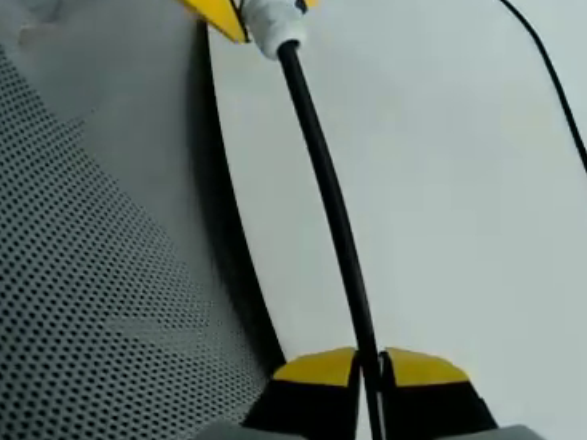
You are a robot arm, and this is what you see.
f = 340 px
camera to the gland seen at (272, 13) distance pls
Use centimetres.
10.2 centimetres
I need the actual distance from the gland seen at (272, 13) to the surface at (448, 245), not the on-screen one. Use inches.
7.0 inches
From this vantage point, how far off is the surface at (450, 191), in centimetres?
22.1 centimetres
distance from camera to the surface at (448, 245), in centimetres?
20.7 centimetres
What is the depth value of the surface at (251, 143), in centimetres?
24.0 centimetres
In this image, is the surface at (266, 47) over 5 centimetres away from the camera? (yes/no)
yes
